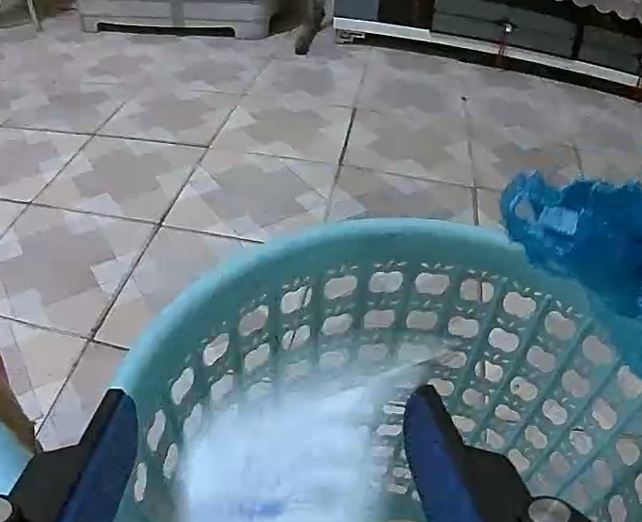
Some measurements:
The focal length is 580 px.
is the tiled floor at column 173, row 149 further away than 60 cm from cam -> Yes
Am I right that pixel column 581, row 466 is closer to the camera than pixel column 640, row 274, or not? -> No
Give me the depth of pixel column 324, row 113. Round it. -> Roughly 147 cm
